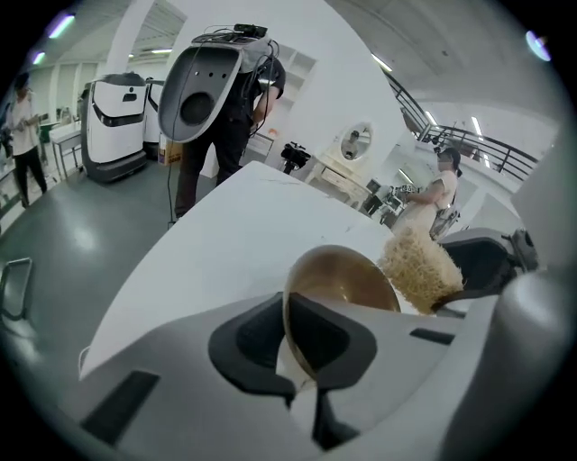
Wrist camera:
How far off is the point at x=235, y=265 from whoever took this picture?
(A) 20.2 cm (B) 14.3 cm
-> B
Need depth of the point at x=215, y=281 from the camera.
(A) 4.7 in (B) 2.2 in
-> A
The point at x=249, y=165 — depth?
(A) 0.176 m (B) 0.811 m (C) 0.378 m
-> C
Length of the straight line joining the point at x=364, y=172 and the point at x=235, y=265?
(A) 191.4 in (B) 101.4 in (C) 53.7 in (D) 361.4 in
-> B
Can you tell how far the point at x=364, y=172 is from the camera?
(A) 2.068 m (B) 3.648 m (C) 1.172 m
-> A
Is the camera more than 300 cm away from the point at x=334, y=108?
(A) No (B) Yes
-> A
